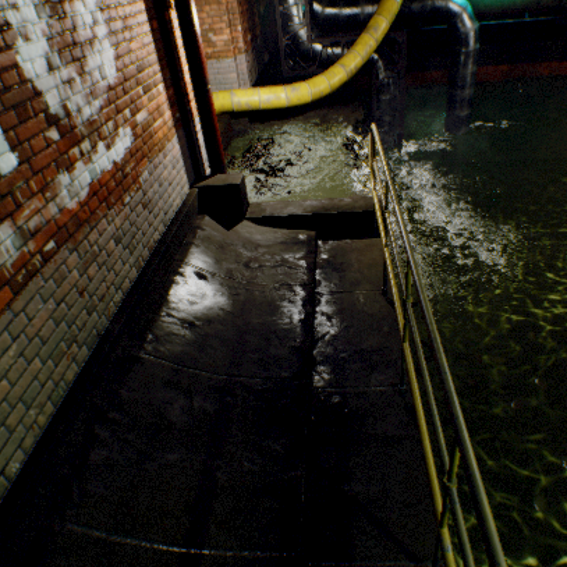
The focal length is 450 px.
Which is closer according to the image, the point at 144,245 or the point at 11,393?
the point at 11,393

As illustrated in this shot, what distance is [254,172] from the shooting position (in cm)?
801

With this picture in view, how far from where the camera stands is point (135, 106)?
4.01 m

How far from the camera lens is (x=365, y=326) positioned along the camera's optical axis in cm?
410

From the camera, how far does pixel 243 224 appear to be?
17.9ft

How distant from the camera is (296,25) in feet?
30.7

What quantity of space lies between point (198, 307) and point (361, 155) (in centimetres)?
545

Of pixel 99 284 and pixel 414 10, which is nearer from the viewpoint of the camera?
pixel 99 284

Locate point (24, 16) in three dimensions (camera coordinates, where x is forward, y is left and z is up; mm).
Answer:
(2627, 1485, 1550)

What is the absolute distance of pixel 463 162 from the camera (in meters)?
12.0

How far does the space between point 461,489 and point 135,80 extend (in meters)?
7.93

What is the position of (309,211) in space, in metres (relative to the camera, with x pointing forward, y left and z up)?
(5.50, -0.35, 0.91)

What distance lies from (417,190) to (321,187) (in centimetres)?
1136

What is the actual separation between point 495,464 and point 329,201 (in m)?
6.04

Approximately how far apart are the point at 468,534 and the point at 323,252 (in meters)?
5.41

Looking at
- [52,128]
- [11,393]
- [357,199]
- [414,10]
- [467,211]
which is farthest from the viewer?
[467,211]

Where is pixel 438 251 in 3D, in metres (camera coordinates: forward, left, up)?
(13.66, -4.88, 1.03)

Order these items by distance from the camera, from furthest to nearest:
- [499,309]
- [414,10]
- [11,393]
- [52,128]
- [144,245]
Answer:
1. [499,309]
2. [414,10]
3. [144,245]
4. [52,128]
5. [11,393]

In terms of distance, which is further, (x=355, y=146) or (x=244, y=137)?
(x=244, y=137)

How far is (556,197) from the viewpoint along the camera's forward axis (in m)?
15.9

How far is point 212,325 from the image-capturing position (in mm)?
3991

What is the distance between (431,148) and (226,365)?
627 inches

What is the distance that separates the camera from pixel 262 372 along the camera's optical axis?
11.9 ft
